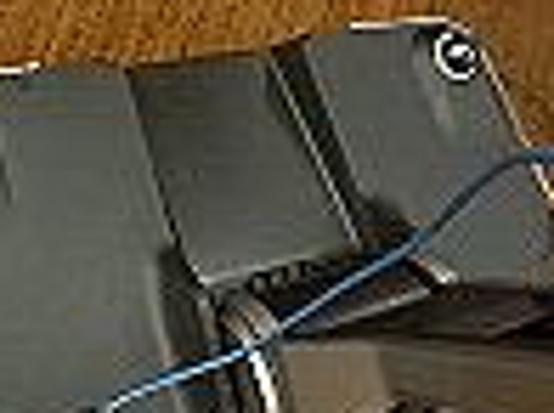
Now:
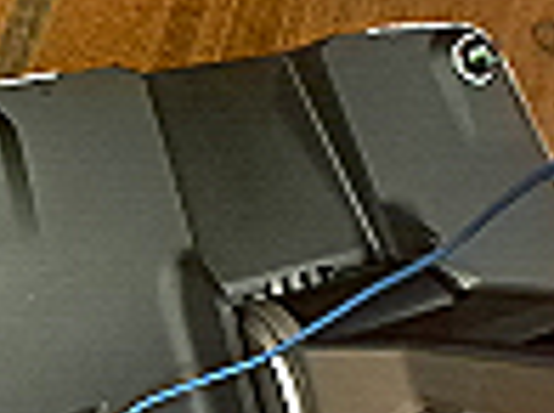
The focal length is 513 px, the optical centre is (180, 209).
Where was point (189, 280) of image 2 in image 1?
[167, 274]
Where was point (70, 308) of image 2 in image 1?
[49, 303]
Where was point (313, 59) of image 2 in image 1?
[296, 54]
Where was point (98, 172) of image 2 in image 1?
[78, 167]
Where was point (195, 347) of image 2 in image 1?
[172, 342]
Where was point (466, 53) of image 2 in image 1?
[448, 48]
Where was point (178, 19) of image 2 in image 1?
[162, 13]
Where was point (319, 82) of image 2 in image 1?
[302, 78]
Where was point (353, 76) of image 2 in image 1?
[335, 71]
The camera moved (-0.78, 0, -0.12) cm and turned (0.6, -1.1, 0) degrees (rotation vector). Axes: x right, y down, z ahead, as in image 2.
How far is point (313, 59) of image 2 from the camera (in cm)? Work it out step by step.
Match in image 1: (296, 54)
Lens distortion: small
With the camera's turn undone = (296, 54) rotated by (-0.6, 1.1, 0) degrees = (306, 59)
Disparity in x = 306 - 313 = -7 px, too small to triangulate
Estimated depth: about 53.7 cm
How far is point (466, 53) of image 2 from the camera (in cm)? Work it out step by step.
Match in image 1: (448, 48)
Lens distortion: small
With the camera's turn undone = (448, 48) rotated by (-0.6, 1.1, 0) degrees = (460, 52)
Disparity in x = 460 - 466 = -6 px, too small to triangulate
Estimated depth: about 55.7 cm
